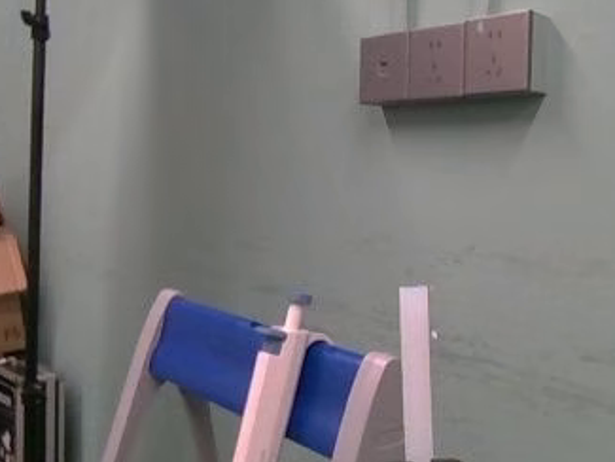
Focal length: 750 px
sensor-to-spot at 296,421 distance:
51.3 centimeters
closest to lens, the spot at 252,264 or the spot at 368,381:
The spot at 368,381
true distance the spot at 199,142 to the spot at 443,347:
61.5 centimeters
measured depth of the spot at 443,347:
90.2 centimeters
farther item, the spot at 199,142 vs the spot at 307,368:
The spot at 199,142
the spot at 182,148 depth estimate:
135.2 centimeters
